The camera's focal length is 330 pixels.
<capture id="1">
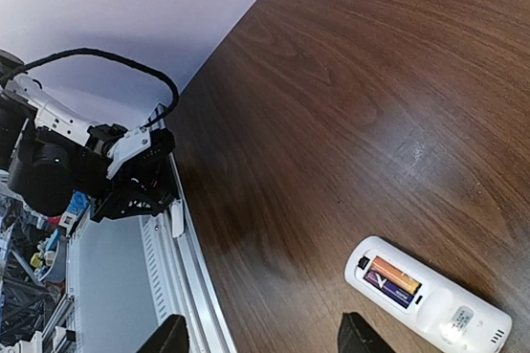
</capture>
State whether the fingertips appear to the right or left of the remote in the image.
left
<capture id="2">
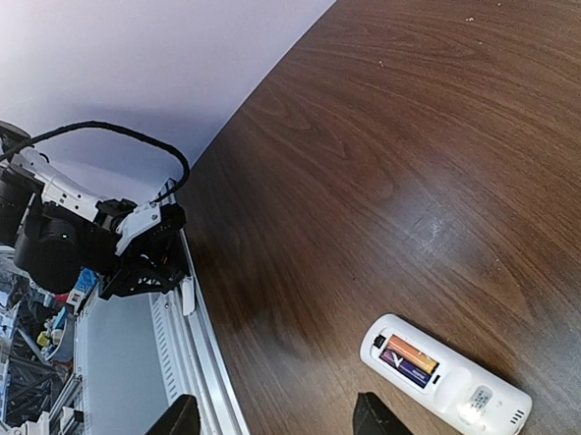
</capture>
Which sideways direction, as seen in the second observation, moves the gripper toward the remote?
right
